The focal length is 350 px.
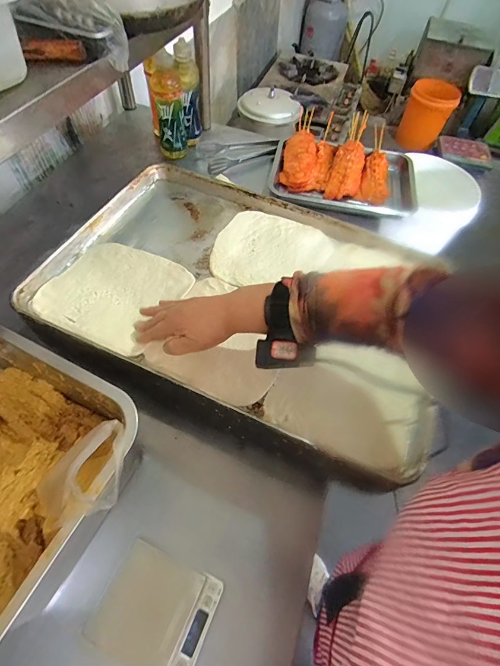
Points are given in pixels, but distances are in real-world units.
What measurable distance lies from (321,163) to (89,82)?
0.678 m

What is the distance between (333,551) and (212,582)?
2.889 feet

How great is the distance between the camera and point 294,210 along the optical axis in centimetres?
64.9

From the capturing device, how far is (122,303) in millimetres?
544

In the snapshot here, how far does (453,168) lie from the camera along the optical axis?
43.49 inches

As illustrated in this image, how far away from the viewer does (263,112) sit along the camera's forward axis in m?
1.419

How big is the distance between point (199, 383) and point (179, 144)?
2.235 feet

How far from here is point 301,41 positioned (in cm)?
223.4

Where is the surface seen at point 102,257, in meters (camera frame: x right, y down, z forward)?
(-0.241, -0.126, 0.574)

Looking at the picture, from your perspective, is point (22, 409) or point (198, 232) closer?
point (22, 409)

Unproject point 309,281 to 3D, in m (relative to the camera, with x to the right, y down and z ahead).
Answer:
(0.067, -0.059, 0.390)

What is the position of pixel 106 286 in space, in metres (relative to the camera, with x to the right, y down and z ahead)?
(-0.226, -0.074, 0.554)

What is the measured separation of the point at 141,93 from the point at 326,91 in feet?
4.697

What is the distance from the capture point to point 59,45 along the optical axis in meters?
0.494

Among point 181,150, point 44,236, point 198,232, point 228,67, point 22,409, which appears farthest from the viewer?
point 228,67

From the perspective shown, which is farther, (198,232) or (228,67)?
(228,67)

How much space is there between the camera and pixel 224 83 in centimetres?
161.2

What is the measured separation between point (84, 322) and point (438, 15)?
8.401 ft

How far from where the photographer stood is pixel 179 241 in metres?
0.626

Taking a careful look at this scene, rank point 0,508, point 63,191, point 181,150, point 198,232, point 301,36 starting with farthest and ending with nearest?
point 301,36 → point 181,150 → point 63,191 → point 198,232 → point 0,508

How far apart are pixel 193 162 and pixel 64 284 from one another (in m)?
0.555

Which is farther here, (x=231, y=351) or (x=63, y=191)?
(x=63, y=191)

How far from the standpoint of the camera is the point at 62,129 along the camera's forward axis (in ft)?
2.806
